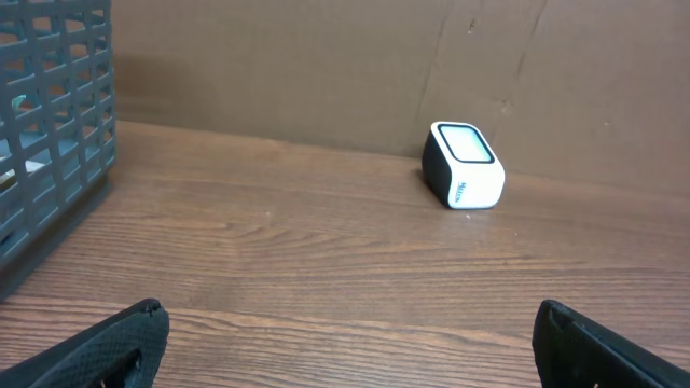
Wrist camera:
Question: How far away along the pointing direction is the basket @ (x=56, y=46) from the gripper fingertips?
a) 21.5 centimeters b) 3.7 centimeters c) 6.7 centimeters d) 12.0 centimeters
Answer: a

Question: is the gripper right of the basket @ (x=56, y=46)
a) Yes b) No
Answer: a

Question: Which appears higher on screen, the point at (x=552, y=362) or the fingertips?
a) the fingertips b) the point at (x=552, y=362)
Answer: a

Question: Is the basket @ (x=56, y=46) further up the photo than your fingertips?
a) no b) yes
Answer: b

